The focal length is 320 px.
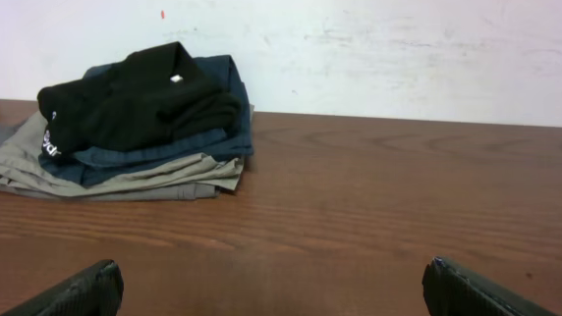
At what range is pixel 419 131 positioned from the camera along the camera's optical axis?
0.575 metres

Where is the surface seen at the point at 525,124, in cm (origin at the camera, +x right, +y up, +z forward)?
(47.7, 6.6, 62.8)

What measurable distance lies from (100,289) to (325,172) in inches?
15.02

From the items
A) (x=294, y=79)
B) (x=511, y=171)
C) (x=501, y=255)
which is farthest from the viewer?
(x=294, y=79)

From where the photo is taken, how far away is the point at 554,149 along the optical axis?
21.54 inches

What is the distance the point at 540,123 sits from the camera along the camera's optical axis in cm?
62.7

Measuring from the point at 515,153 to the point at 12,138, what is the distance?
2.379ft

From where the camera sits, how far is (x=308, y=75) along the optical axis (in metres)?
0.578

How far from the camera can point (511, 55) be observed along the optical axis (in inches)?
22.07

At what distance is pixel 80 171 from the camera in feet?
1.149

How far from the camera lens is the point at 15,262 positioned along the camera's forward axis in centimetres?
28.7

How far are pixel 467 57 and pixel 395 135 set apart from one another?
187 millimetres

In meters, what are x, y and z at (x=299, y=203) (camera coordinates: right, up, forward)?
(0.021, -0.055, 0.383)

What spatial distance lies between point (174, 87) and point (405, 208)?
32.3cm

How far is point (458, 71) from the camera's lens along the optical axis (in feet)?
1.883

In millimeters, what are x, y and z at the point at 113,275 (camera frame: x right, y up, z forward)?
(-47, -33, 88)

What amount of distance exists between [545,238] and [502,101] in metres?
0.339

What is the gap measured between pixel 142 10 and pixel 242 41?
17.0 centimetres

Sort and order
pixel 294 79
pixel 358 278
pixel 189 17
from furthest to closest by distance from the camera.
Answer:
pixel 294 79, pixel 189 17, pixel 358 278

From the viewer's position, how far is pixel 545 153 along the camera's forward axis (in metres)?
0.531

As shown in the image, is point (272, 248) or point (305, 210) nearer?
point (272, 248)

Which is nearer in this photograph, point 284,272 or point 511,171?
point 284,272

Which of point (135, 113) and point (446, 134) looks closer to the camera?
point (135, 113)
